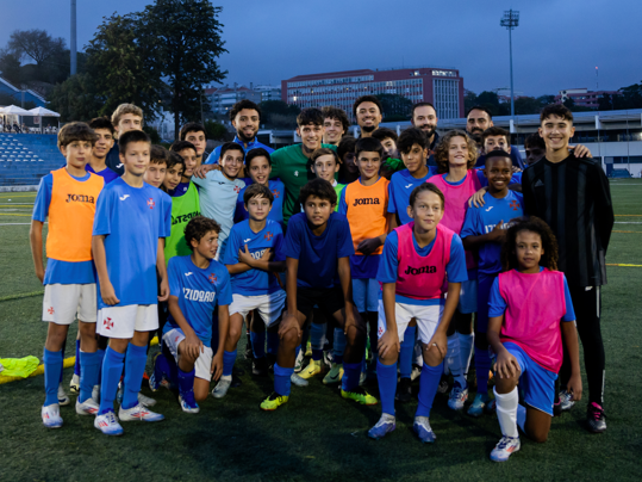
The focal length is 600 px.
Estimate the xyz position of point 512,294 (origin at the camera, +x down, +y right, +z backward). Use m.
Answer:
(0.30, 1.08, -3.40)

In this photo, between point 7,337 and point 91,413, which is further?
point 7,337

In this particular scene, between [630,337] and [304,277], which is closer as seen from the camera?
[304,277]

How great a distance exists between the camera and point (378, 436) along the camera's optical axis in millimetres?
3339

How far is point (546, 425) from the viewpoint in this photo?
3289 mm

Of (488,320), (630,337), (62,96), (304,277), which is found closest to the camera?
(488,320)

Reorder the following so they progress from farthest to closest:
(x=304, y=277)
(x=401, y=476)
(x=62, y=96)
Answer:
(x=62, y=96)
(x=304, y=277)
(x=401, y=476)

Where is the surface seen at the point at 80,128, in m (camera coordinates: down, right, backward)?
(-0.69, -1.48, -3.64)

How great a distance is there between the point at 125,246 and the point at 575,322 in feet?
9.07

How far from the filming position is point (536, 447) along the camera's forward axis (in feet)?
10.6

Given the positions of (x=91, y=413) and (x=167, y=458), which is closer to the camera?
(x=167, y=458)

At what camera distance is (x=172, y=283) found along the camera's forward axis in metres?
4.08

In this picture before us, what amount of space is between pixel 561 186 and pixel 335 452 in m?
2.07

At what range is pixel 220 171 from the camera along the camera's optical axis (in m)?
4.82

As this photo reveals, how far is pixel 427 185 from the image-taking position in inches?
140

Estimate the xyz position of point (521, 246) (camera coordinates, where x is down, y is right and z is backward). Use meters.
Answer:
(0.03, 1.12, -3.39)

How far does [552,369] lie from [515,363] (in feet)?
0.94

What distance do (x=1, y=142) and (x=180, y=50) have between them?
1580 centimetres

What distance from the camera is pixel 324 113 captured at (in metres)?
5.52

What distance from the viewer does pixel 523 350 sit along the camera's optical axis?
133 inches

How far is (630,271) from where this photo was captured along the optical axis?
8.23 m

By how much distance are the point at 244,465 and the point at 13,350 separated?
9.51 ft

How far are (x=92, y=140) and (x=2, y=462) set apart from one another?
190 centimetres
